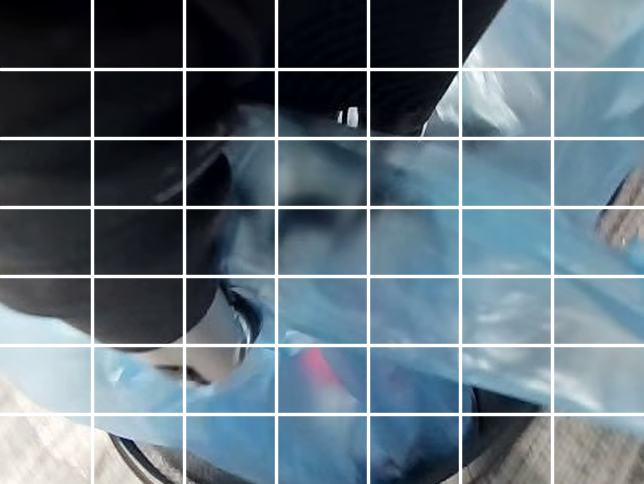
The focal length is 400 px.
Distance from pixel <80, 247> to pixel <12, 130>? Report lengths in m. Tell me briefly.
Pixel <12, 130> and pixel <80, 247> are 0.024 metres apart.
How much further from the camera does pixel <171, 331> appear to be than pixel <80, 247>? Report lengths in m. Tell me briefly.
The additional distance from the camera to pixel <171, 331>, beyond pixel <80, 247>, is 0.027 metres.
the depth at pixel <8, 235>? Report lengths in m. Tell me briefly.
Pixel <8, 235> sits 0.054 metres from the camera.
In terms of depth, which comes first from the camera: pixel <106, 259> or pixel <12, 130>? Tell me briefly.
Of pixel <106, 259> and pixel <12, 130>, nearest the camera position is pixel <12, 130>.
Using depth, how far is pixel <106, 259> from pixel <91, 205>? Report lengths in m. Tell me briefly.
Straight-line distance, pixel <106, 259> to pixel <91, 205>: 0.015 metres.
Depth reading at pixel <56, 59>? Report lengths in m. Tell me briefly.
Relative to the camera, pixel <56, 59> sits at a depth of 0.040 metres.
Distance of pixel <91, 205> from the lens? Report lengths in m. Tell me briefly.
The estimated depth of pixel <91, 205> from the camera is 0.054 metres.
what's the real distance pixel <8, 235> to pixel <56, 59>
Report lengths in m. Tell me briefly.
Pixel <8, 235> and pixel <56, 59> are 0.029 metres apart.
